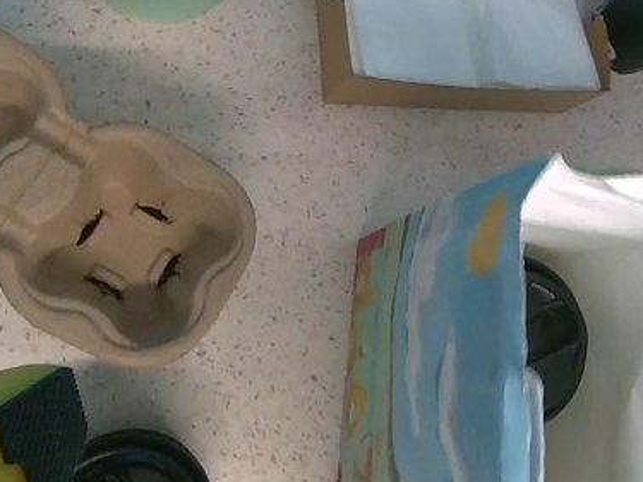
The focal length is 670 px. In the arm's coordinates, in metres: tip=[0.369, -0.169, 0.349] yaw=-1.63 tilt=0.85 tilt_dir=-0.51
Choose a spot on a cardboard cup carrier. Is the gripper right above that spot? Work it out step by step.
Cardboard cup carrier: pixel (35, 194)
Going straight down, the gripper lands at: (173, 360)
Error right in the image ≈ -0.067 m
Error up in the image ≈ 0.072 m
Image right, in the arm's axes = (cos(yaw), sin(yaw)) = (cos(-1.63), sin(-1.63)) = (-0.059, -0.998)
Image up, in the arm's axes = (-sin(yaw), cos(yaw)) = (0.998, -0.059)
Move = error right × image right + error up × image up = -0.067 × (-0.059, -0.998) + 0.072 × (0.998, -0.059) = (0.076, 0.063) m
Goal = tip + move = (0.369, -0.169) + (0.076, 0.063) = (0.445, -0.106) m
Length of the move = √(0.076² + 0.063²) = 0.099 m
Lined up (within 0.02 m)? 0.099 ≥ 0.02, so no
